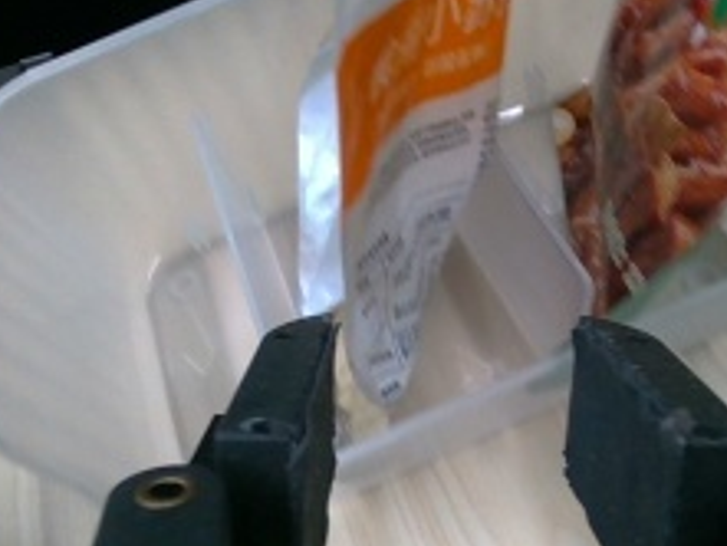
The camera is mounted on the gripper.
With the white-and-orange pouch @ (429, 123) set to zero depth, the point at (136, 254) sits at 10.2 centimeters.
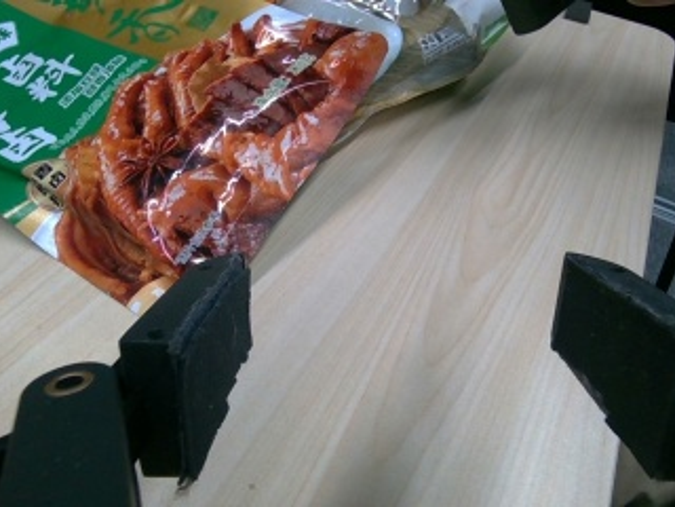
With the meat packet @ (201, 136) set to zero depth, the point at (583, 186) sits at 3.8 centimeters.
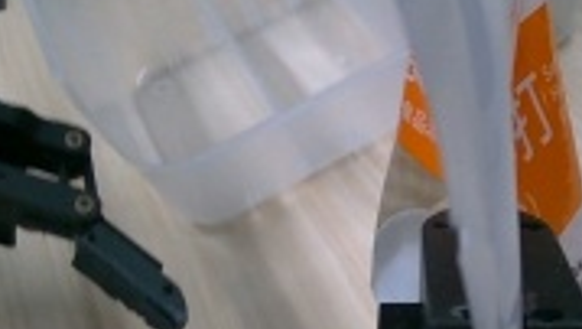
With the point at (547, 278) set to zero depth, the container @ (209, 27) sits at 32.6 centimeters.
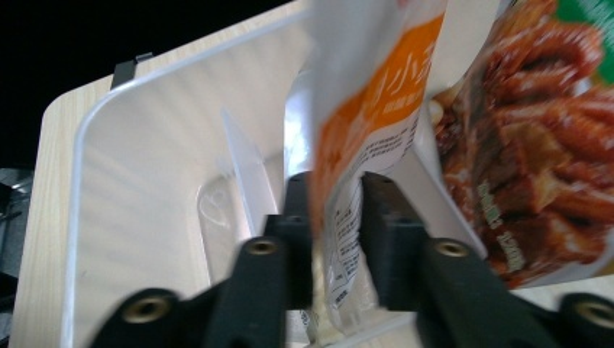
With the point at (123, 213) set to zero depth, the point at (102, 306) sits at -3.4 centimeters.
